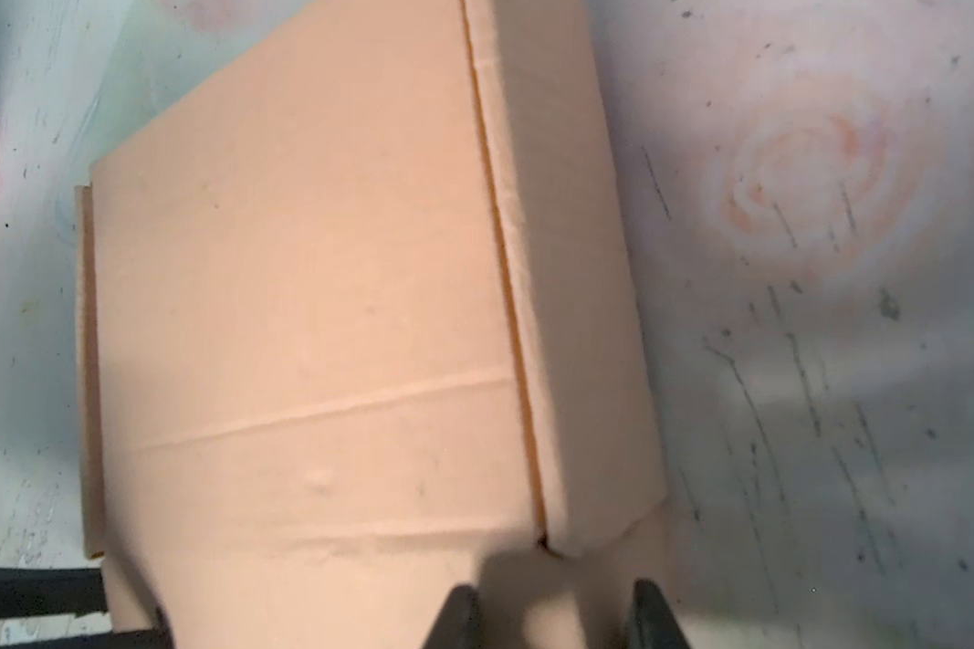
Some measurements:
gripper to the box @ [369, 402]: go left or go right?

left

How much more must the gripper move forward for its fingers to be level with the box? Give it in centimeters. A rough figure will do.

3

